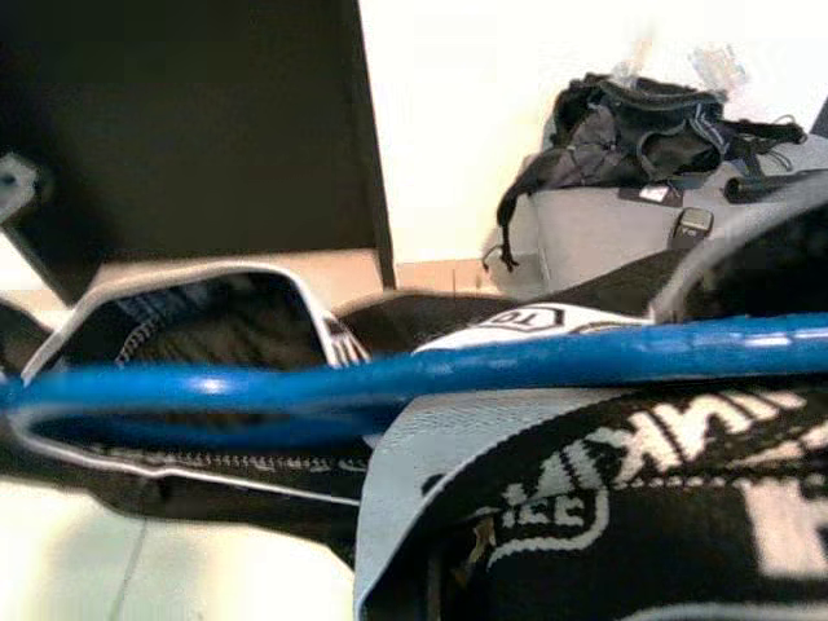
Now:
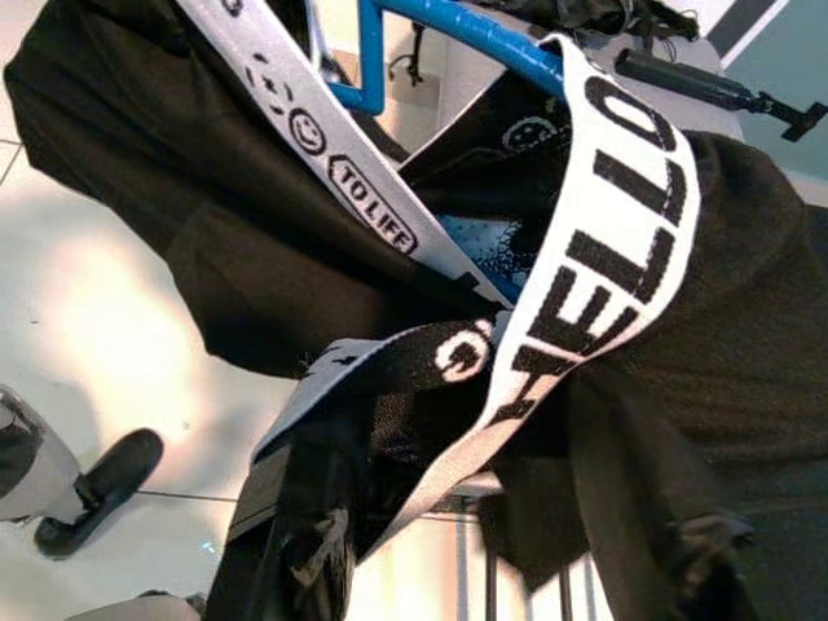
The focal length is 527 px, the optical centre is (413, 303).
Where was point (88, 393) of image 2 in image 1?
out of view
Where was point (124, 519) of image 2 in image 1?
out of view
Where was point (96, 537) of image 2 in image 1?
out of view
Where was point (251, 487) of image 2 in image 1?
on the gripper
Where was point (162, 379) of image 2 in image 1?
out of view
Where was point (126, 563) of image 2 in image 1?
out of view
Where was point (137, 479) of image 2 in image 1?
out of view
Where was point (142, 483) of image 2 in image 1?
out of view
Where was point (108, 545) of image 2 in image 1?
out of view
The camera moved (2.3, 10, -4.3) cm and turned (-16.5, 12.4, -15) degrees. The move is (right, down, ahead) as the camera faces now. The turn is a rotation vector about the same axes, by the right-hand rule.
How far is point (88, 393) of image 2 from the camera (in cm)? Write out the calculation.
Match in image 1: out of view, so can't triangulate
Depth ≈ 76.0 cm
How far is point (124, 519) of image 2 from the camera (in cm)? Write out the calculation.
Match in image 1: out of view, so can't triangulate
Depth ≈ 70.4 cm
